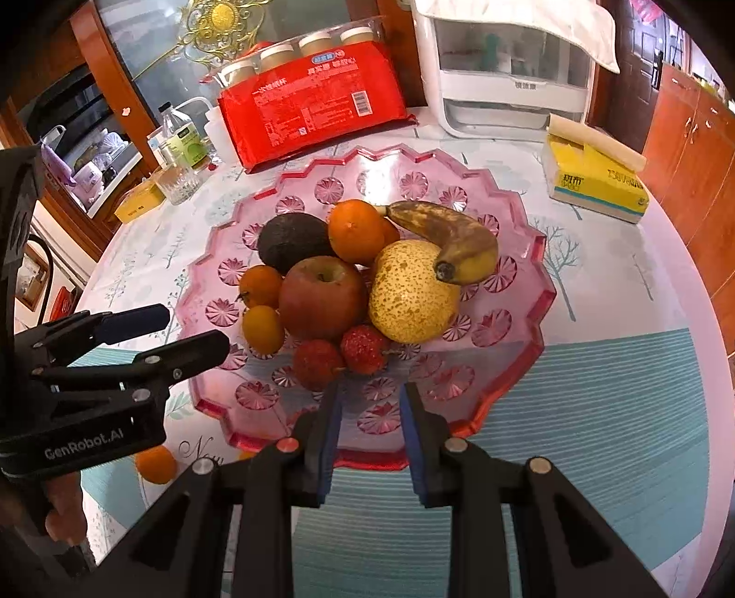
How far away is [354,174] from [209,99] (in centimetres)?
40.8

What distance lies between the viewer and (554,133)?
242mm

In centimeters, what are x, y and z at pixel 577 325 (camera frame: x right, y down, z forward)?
(17.7, 2.0, 19.0)

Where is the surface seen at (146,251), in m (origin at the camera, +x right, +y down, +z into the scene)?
(-0.405, -0.095, 0.398)

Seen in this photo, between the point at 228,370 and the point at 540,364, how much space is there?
9.06 inches

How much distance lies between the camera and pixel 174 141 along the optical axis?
1.449ft

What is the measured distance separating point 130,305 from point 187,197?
250 millimetres

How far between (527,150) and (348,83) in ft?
0.946

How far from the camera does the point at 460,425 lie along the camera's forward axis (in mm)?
112

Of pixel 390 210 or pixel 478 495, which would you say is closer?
pixel 478 495

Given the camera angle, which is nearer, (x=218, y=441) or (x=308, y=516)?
(x=308, y=516)

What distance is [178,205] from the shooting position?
45.8 centimetres

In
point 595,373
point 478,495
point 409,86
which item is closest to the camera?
point 478,495

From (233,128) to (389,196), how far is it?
317 millimetres

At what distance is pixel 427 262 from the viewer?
0.167 m

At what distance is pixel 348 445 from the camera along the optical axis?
0.123m

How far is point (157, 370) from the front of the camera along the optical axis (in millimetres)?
89

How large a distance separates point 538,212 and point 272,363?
306 millimetres

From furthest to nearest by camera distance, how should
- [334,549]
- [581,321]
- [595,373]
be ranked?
[581,321], [595,373], [334,549]

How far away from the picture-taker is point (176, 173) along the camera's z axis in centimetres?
41.9

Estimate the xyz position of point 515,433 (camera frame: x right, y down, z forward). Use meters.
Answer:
(0.103, 0.092, 0.162)

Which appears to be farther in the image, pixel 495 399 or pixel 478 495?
pixel 495 399

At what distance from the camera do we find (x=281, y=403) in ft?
0.541
